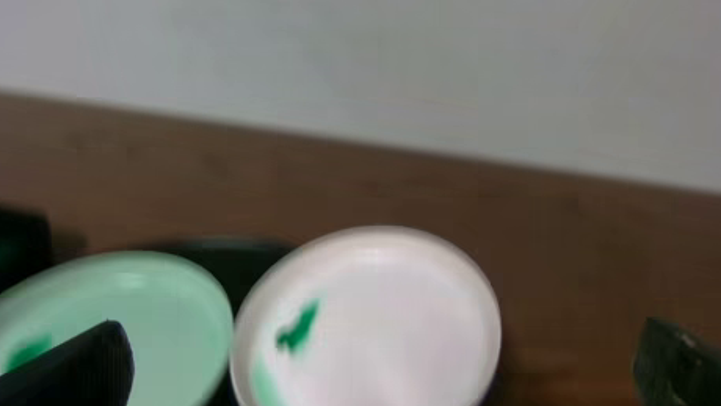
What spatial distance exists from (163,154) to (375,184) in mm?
274

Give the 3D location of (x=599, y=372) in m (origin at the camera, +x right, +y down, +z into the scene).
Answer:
(0.175, 0.123, 0.372)

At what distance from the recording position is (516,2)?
50.9 centimetres

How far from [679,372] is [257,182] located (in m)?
0.537

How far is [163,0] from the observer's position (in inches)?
24.50

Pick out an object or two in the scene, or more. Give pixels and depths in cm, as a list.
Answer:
- white plate (370, 336): 37.5 cm

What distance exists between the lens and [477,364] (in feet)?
1.074

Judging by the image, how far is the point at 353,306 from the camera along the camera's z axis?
39.1cm

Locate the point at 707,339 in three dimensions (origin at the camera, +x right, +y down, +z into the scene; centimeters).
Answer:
(27.4, 10.7, 39.7)

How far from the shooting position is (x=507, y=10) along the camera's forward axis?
1.693ft

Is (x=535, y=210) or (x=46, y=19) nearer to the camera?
(x=535, y=210)

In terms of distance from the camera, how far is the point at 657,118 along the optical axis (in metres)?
0.532

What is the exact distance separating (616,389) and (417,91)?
1.213ft

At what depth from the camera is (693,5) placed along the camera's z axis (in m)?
0.466

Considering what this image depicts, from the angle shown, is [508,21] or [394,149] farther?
[394,149]

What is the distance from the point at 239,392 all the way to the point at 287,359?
4.5cm

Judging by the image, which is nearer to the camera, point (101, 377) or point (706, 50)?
point (101, 377)

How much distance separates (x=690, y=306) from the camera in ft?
1.403
